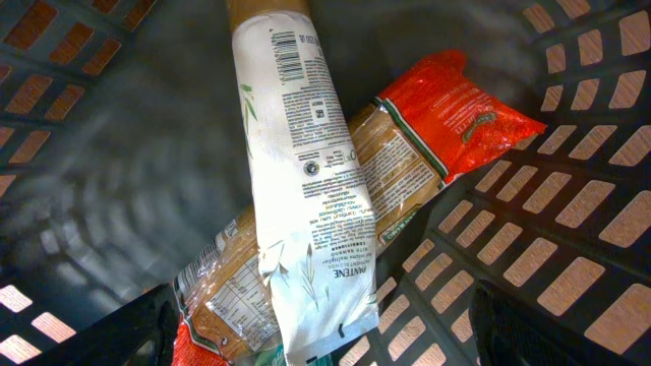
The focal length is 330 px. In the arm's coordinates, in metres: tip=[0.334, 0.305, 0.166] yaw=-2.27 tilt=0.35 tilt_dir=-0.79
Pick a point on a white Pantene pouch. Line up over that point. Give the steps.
White Pantene pouch: at (305, 193)
Where the gripper would land: (319, 228)
Gap right in the image ~ -0.008 m
Gap up in the image ~ 0.018 m
Image right, in the arm's axes = (cos(yaw), sin(yaw)) = (cos(-2.27), sin(-2.27)) = (-0.644, -0.765)
Image up, in the arm's axes = (-sin(yaw), cos(yaw)) = (0.765, -0.644)
Move = gap right * image right + gap up * image up = -0.008 * (-0.644, -0.765) + 0.018 * (0.765, -0.644) = (0.019, -0.005) m
Target = tip + move = (0.334, 0.305) + (0.019, -0.005) = (0.353, 0.300) m
Length of the move = sqrt(0.019**2 + (-0.005)**2) = 0.01965 m
Lined up already (within 0.02 m)? 0.01965 < 0.02, so yes
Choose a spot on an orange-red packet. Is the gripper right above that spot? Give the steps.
Orange-red packet: at (427, 132)
Where the gripper would land: (319, 228)
Gap right in the image ~ 0.063 m
Gap up in the image ~ 0.053 m
Image right, in the arm's axes = (cos(yaw), sin(yaw)) = (cos(-2.27), sin(-2.27)) = (-0.644, -0.765)
Image up, in the arm's axes = (-sin(yaw), cos(yaw)) = (0.765, -0.644)
Move = gap right * image right + gap up * image up = 0.063 * (-0.644, -0.765) + 0.053 * (0.765, -0.644) = (0.000, -0.082) m
Target = tip + move = (0.334, 0.305) + (0.000, -0.082) = (0.334, 0.223) m
Length of the move = sqrt(0.000**2 + (-0.082)**2) = 0.082 m
Lined up (within 0.02 m)? 0.082 >= 0.02, so no
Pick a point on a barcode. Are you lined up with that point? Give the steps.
Barcode: at (288, 51)
Where the gripper would land: (319, 228)
Gap right in the image ~ -0.016 m
Gap up in the image ~ 0.094 m
Image right, in the arm's axes = (cos(yaw), sin(yaw)) = (cos(-2.27), sin(-2.27)) = (-0.644, -0.765)
Image up, in the arm's axes = (-sin(yaw), cos(yaw)) = (0.765, -0.644)
Move = gap right * image right + gap up * image up = -0.016 * (-0.644, -0.765) + 0.094 * (0.765, -0.644) = (0.082, -0.048) m
Target = tip + move = (0.334, 0.305) + (0.082, -0.048) = (0.416, 0.257) m
Length of the move = sqrt(0.082**2 + (-0.048)**2) = 0.095 m
Lined up (within 0.02 m)? 0.095 >= 0.02, so no
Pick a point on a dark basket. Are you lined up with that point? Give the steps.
Dark basket: at (570, 254)
Where the gripper would land: (319, 228)
Gap right in the image ~ 0.108 m
Gap up in the image ~ -0.002 m
Image right, in the arm's axes = (cos(yaw), sin(yaw)) = (cos(-2.27), sin(-2.27)) = (-0.644, -0.765)
Image up, in the arm's axes = (-sin(yaw), cos(yaw)) = (0.765, -0.644)
Move = gap right * image right + gap up * image up = 0.108 * (-0.644, -0.765) + (-0.002) * (0.765, -0.644) = (-0.071, -0.081) m
Target = tip + move = (0.334, 0.305) + (-0.071, -0.081) = (0.263, 0.224) m
Length of the move = sqrt((-0.071)**2 + (-0.081)**2) = 0.108 m
Lined up (within 0.02 m)? 0.108 >= 0.02, so no
